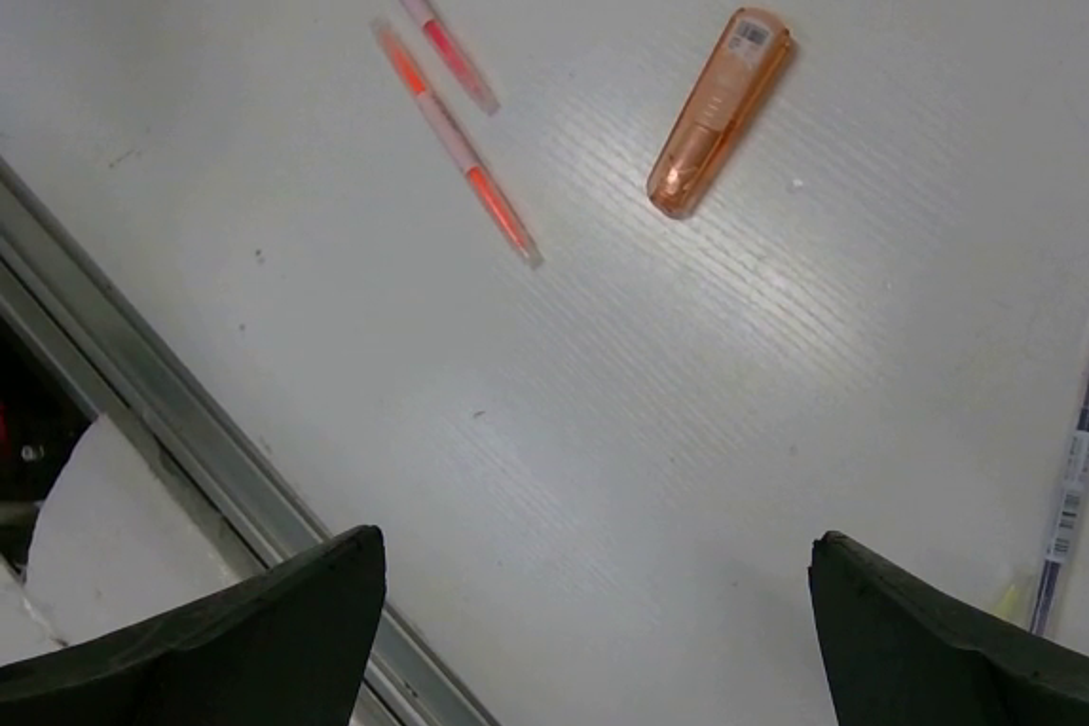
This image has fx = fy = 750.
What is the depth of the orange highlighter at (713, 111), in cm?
31.0
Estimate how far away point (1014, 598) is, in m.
0.28
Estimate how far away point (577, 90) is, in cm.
33.5
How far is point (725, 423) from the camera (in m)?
0.32
